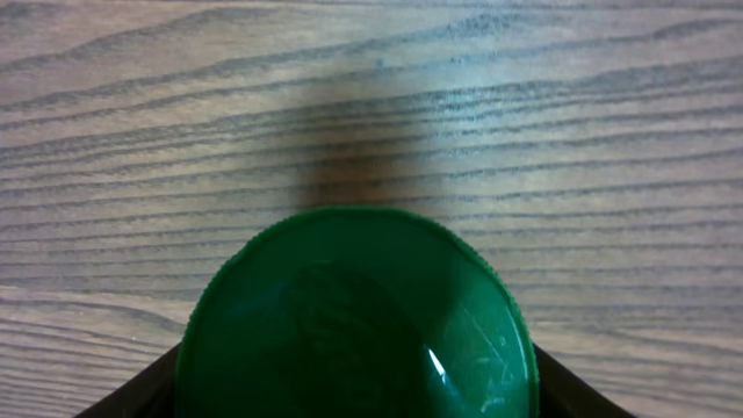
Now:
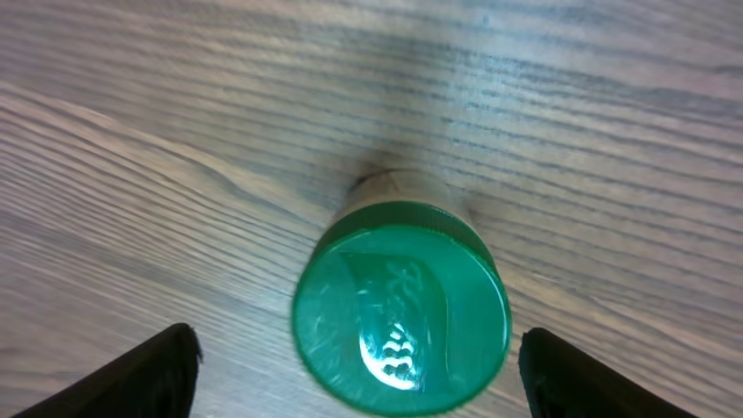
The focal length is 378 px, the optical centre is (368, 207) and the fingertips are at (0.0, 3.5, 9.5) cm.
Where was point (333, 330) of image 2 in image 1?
out of view
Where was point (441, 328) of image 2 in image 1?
out of view
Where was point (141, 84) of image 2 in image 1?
[36, 241]
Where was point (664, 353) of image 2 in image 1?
[730, 372]
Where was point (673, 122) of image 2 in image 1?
[633, 105]
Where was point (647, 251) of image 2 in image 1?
[660, 258]
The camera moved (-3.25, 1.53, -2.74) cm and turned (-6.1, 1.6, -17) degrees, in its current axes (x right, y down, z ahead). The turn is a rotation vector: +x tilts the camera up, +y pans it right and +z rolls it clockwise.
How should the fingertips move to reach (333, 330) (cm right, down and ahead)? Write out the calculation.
Same point in image 1: out of view, so can't triangulate
Estimated depth ≈ 11.1 cm
Right of the camera = (x − centre x) × depth ÷ focal length = (333 − 368) × 11.1 ÷ 378 = -1.0 cm
Down from the camera = (y − centre y) × depth ÷ focal length = (330 − 207) × 11.1 ÷ 378 = 3.6 cm
From the fingertips = (right, down, depth) − fingertips = (-1.0, 3.6, 11.1) − (0.0, 3.5, 9.5) = (-1.0, 0.1, 1.6) cm
Between the fingers? maybe
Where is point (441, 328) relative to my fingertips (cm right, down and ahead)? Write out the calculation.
Same point in image 1: out of view, so can't triangulate
Estimated depth ≈ 11.0 cm
Right of the camera = (x − centre x) × depth ÷ focal length = (441 − 368) × 11.0 ÷ 378 = 2.1 cm
Down from the camera = (y − centre y) × depth ÷ focal length = (328 − 207) × 11.0 ÷ 378 = 3.5 cm
From the fingertips = (right, down, depth) − fingertips = (2.1, 3.5, 11.0) − (0.0, 3.5, 9.5) = (2.1, 0.0, 1.5) cm
Between the fingers? maybe
